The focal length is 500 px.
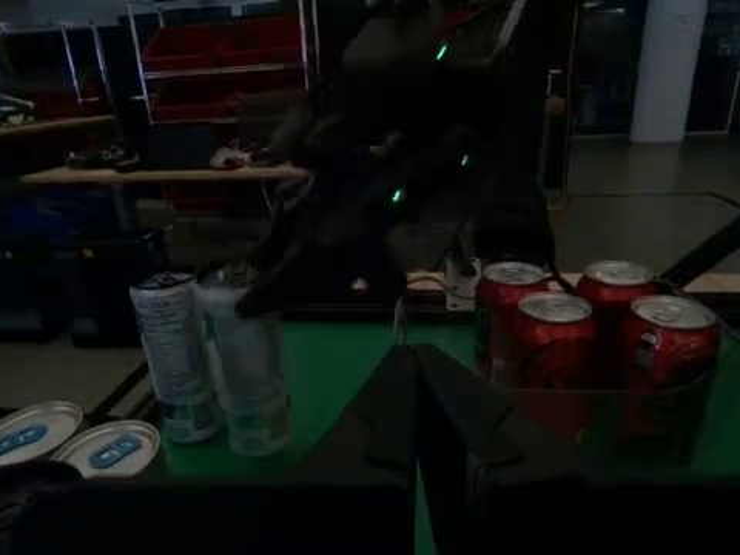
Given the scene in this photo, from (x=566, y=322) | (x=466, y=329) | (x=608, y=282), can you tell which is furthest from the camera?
(x=466, y=329)

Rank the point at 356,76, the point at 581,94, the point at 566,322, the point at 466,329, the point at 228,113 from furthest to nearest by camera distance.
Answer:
the point at 581,94
the point at 228,113
the point at 466,329
the point at 566,322
the point at 356,76

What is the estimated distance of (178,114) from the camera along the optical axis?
10.829 feet

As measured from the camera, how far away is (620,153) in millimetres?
5121

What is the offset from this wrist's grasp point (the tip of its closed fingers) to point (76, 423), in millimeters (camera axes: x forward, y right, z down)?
(161, -171, 61)

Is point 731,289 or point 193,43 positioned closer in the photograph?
point 731,289

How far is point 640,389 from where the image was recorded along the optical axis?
1.185ft

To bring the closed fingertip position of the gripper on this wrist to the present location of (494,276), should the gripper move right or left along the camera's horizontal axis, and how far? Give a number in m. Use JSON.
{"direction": "right", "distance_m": 0.104}

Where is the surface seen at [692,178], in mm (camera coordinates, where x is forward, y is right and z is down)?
(4310, 2775, -854)

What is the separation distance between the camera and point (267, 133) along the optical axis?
292.2 centimetres

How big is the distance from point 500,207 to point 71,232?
2631 millimetres

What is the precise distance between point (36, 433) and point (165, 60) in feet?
11.625

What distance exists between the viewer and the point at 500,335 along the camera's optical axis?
428 mm

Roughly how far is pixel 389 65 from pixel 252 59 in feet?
10.795

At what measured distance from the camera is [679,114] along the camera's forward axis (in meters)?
4.926

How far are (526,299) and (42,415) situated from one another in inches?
13.56

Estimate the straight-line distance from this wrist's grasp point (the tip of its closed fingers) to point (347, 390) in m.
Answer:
0.424

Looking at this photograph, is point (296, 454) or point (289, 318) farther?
point (289, 318)

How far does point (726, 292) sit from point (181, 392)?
684 millimetres

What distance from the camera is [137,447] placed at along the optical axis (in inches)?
9.86

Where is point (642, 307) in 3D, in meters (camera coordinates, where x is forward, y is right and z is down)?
(0.381, 0.207, 0.023)

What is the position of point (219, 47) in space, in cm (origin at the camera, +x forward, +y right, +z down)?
(324.3, -98.6, -150.8)

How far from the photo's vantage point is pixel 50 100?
355.5 centimetres

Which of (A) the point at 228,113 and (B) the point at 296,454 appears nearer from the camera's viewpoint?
(B) the point at 296,454

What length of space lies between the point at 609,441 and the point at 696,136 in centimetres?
603.3

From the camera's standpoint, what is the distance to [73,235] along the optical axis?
2.488 metres

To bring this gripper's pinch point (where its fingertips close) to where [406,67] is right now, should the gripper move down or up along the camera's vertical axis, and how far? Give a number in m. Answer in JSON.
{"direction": "up", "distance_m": 0.149}
